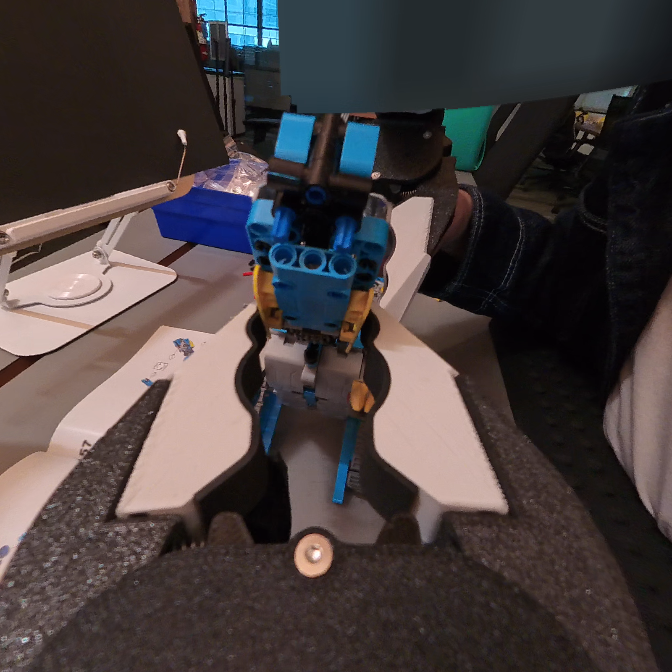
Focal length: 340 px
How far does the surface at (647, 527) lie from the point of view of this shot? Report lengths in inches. Its depth is about 10.5 inches.
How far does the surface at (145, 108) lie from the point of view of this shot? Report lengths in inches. Its depth is about 15.3 inches.
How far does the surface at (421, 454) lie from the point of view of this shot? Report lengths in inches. Its depth is about 2.9 inches.
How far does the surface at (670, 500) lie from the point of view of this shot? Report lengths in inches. Its depth is about 10.1 inches.
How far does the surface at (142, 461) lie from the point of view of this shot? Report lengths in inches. Its depth is about 2.7 inches.
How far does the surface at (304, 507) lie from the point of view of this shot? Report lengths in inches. Its depth is about 10.3 inches.
